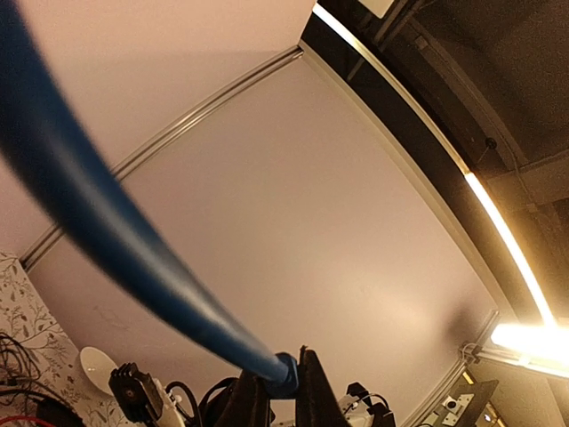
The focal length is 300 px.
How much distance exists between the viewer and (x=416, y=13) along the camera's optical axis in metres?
1.821

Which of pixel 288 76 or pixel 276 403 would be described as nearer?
pixel 276 403

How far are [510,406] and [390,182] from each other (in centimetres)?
486.6

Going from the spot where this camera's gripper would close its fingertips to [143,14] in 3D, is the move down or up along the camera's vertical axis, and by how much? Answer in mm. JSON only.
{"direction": "up", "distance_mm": 328}

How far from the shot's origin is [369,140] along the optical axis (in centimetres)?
82.4

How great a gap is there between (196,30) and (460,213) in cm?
267.8

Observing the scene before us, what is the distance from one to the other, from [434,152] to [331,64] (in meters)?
1.174

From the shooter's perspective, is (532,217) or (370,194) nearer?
(370,194)

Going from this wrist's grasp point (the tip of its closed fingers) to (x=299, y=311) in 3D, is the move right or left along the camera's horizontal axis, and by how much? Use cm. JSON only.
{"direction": "right", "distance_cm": 4.1}

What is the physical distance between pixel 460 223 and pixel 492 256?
0.487 meters

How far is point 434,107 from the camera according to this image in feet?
7.486

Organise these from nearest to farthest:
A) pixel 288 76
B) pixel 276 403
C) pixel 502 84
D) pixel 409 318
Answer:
pixel 276 403 → pixel 409 318 → pixel 288 76 → pixel 502 84

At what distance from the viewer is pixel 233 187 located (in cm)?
72.4

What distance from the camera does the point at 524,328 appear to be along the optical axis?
21.32 inches

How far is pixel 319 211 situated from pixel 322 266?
137 mm

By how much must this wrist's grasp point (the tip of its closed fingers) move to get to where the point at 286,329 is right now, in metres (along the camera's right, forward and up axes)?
(0.011, 0.589, -0.234)

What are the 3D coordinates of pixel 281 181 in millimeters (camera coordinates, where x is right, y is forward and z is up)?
(-1, 750, 70)

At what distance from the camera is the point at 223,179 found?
28.43 inches

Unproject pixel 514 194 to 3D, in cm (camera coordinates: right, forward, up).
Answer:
(187.3, 194.5, 12.0)

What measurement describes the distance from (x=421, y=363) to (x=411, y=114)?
2.130 meters

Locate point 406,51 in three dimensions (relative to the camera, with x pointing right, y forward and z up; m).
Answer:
(1.018, 2.097, 1.287)

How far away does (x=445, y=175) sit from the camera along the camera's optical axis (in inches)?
93.35

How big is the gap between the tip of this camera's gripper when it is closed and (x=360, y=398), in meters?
0.420

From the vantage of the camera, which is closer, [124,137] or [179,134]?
[124,137]

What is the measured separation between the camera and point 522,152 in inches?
69.47

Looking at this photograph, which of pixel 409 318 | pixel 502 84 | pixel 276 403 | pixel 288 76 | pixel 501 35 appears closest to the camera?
pixel 276 403

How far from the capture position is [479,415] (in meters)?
0.540
